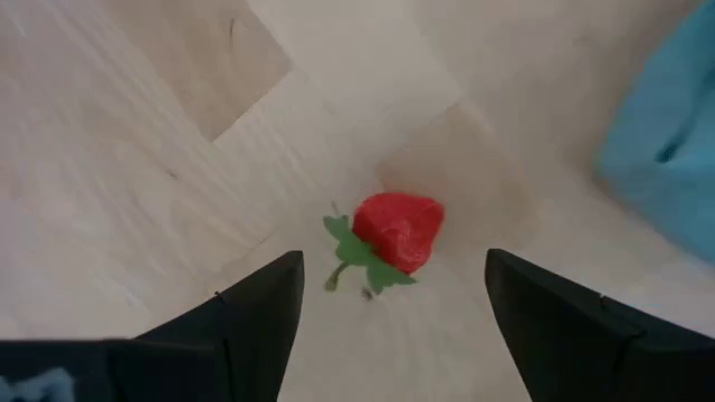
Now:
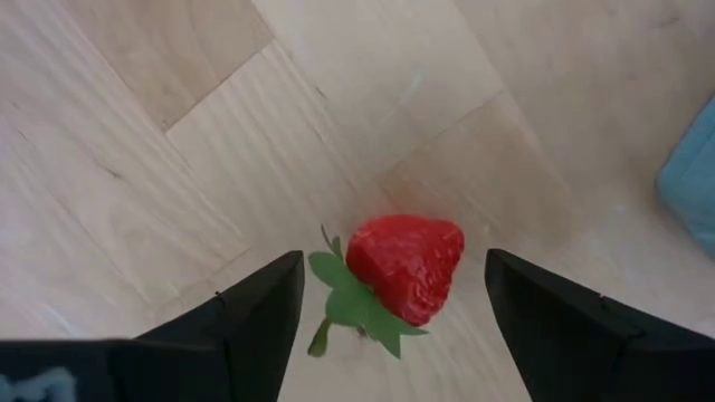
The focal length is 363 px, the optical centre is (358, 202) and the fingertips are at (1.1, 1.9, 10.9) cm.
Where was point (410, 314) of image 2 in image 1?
[402, 264]
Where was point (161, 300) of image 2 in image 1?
[206, 276]
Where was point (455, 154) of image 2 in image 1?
[430, 148]
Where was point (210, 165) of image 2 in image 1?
[246, 165]
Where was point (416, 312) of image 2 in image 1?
[407, 263]
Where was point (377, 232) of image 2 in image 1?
[374, 205]
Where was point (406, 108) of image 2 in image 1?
[390, 116]
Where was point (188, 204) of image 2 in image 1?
[229, 197]
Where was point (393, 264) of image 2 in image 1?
[388, 228]
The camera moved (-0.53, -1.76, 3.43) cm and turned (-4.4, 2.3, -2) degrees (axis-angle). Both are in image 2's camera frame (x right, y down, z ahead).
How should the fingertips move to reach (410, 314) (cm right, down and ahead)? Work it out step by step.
Match in image 1: (402, 264)
Lens distortion: small
Without the rotation = (402, 264) rotated by (4.4, -2.3, 2) degrees = (385, 237)
Shift in y = 237 - 314 = -77 px
Pixels from centre = 237 - 202 = 35 px
Depth = (focal length * move down - pixels from centre * move ahead) / shift = (363 * (-1.76) - 35 * 3.43) / (-77) = (-638.88 - 120.05) / (-77) = -758.93 / (-77) = 9.9 cm
Right of the camera = (x - centre x) * depth / focal length = (410 - 358) * 9.9 / 363 = 1.4 cm
Down from the camera = (y - centre y) * depth / focal length = (314 - 202) * 9.9 / 363 = 3.1 cm
Offset = (right, down, depth) - fingertips = (1.4, 3.1, 9.9) - (1.1, 1.9, 10.9) = (0.3, 1.2, -1.0) cm
Between the fingers? yes
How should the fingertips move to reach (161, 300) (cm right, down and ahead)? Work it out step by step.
Match in image 1: (206, 276)
Lens distortion: small
Without the rotation = (206, 276) rotated by (4.4, -2.3, 2) degrees = (189, 243)
Shift in y = 243 - 300 = -57 px
Pixels from centre = 243 - 202 = 41 px
Depth = (focal length * move down - pixels from centre * move ahead) / shift = (363 * (-1.76) - 41 * 3.43) / (-57) = (-638.88 - 140.63) / (-57) = -779.51 / (-57) = 13.7 cm
Right of the camera = (x - centre x) * depth / focal length = (161 - 358) * 13.7 / 363 = -7.4 cm
Down from the camera = (y - centre y) * depth / focal length = (300 - 202) * 13.7 / 363 = 3.7 cm
Offset = (right, down, depth) - fingertips = (-7.4, 3.7, 13.7) - (1.1, 1.9, 10.9) = (-8.5, 1.8, 2.8) cm
Between the fingers? no
